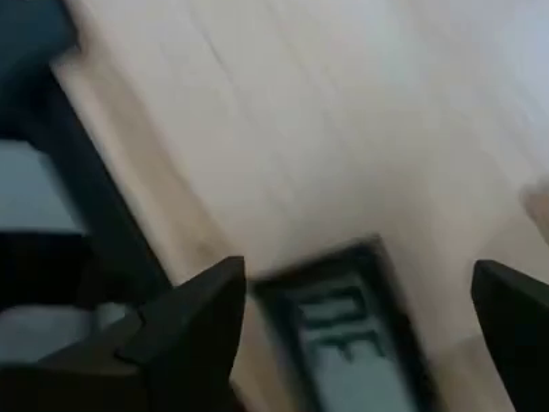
What distance separates the point at 172,206 from the camera?

14.7 cm

How much extra distance from the camera does the point at 256,278 have compared with the point at 450,121?

2.3 cm

Could you tell me how far apart the point at 149,191 and the point at 324,153 really are?

6.2 cm

Which of the point at 149,191 and the point at 324,153 is the camera farther from?

the point at 149,191

